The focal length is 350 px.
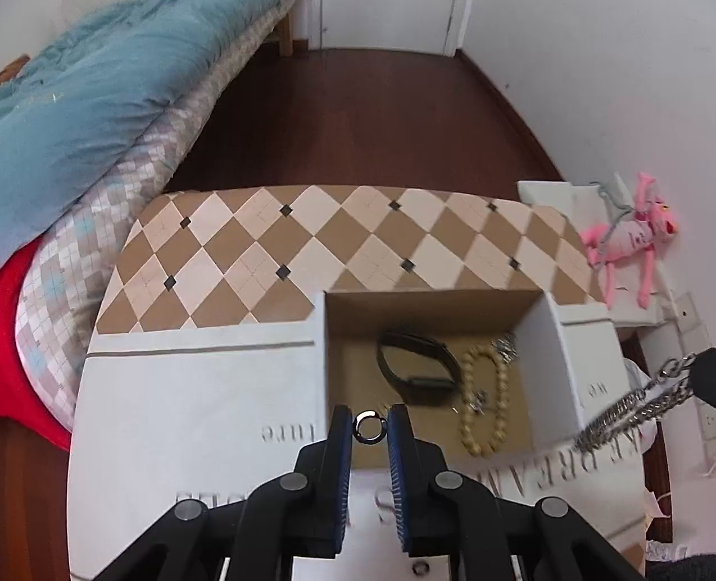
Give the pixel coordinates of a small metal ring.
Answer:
[368, 427]

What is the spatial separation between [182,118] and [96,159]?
223 mm

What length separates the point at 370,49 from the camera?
72.76 inches

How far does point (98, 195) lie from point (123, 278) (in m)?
0.163

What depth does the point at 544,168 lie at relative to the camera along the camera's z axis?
3.833 ft

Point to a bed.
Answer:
(82,128)

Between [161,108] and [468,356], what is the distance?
58.6cm

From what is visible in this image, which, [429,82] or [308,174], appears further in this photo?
[429,82]

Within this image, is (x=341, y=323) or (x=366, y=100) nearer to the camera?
(x=341, y=323)

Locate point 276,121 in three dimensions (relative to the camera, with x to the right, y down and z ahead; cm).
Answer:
(-33.6, -70.4, 127.8)

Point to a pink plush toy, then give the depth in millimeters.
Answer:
(629, 236), 637 millimeters

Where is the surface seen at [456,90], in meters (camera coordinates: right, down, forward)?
(0.506, -1.071, 1.554)

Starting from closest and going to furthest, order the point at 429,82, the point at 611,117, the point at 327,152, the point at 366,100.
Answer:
the point at 611,117
the point at 327,152
the point at 366,100
the point at 429,82

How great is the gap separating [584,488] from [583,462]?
24 mm

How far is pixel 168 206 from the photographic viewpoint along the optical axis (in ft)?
1.234

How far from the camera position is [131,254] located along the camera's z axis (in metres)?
0.337

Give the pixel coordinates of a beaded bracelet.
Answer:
(493, 397)

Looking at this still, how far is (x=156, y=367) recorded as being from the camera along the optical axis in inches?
10.63

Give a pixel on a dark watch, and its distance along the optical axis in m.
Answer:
(418, 366), 0.281 m

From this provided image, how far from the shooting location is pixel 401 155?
1.178 metres

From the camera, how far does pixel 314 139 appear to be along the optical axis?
1206mm

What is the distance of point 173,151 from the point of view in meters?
0.488
